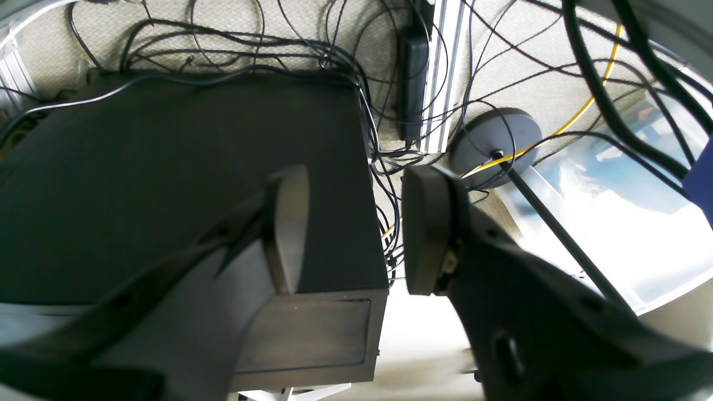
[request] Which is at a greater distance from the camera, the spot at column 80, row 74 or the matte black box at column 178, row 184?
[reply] The spot at column 80, row 74.
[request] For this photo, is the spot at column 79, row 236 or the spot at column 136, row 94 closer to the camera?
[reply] The spot at column 79, row 236.
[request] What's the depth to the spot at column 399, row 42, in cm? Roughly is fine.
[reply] 55 cm.
